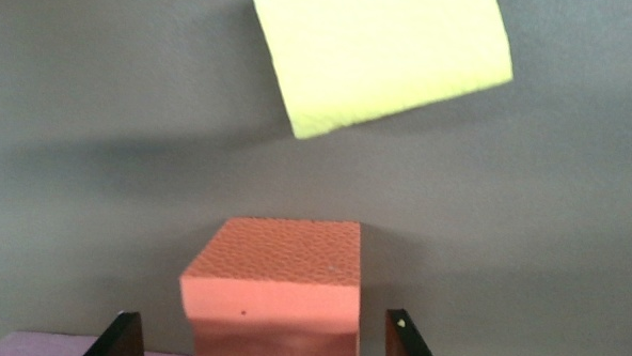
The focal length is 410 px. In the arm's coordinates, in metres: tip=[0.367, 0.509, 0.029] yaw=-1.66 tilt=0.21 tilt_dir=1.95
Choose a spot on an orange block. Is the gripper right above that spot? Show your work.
Orange block: pixel (270, 292)
Where the gripper would land: (265, 315)
Offset right in the image ≈ 0.009 m
Offset up in the image ≈ 0.027 m
Image right, in the arm's axes = (cos(yaw), sin(yaw)) = (cos(-1.66), sin(-1.66)) = (-0.089, -0.996)
Image up, in the arm's axes = (-sin(yaw), cos(yaw)) = (0.996, -0.089)
Move = offset right * image right + offset up * image up = 0.009 * (-0.089, -0.996) + 0.027 * (0.996, -0.089) = (0.026, -0.011) m
Goal = tip + move = (0.367, 0.509) + (0.026, -0.011) = (0.393, 0.498) m
Length of the move = sqrt(0.026^2 + (-0.011)^2) = 0.028 m
Lined up (within 0.02 m)? 0.028 >= 0.02, so no
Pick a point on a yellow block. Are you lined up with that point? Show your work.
Yellow block: pixel (379, 13)
Where the gripper would land: (265, 315)
Offset right in the image ≈ 0.040 m
Offset up in the image ≈ 0.108 m
Image right, in the arm's axes = (cos(yaw), sin(yaw)) = (cos(-1.66), sin(-1.66)) = (-0.089, -0.996)
Image up, in the arm's axes = (-sin(yaw), cos(yaw)) = (0.996, -0.089)
Move = offset right * image right + offset up * image up = 0.040 * (-0.089, -0.996) + 0.108 * (0.996, -0.089) = (0.104, -0.049) m
Goal = tip + move = (0.367, 0.509) + (0.104, -0.049) = (0.471, 0.460) m
Length of the move = sqrt(0.104^2 + (-0.049)^2) = 0.115 m
Lined up (within 0.02 m)? 0.115 >= 0.02, so no
